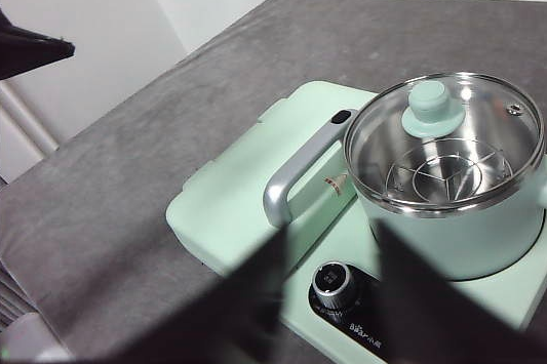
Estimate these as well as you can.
### Hey, is the hand aimed at the lid to within about 2 inches? Return JSON.
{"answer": false}

### What's the approach-axis offset to the lid from the fingertips in inches? Return JSON.
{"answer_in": 9.6}

